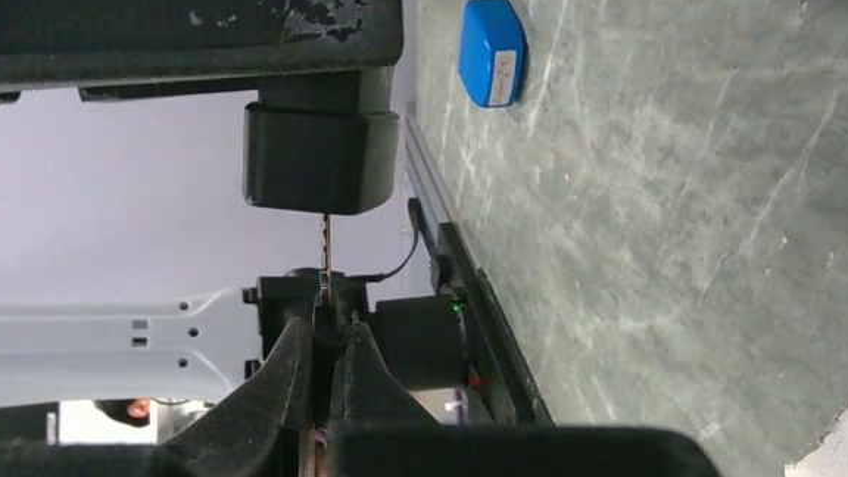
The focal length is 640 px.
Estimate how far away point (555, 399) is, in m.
0.303
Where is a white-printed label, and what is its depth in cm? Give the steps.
Location: (504, 59)
Edges: (500, 104), (506, 50)
Apparent size = sqrt((506 - 500)^2 + (104 - 50)^2) = 54 px
Physical size: about 2.6 cm
Distance = focal length * physical size / apparent size = 640 * 2.6 / 54 = 30.8 cm
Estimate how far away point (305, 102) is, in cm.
10.3
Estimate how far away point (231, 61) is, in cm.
9.5
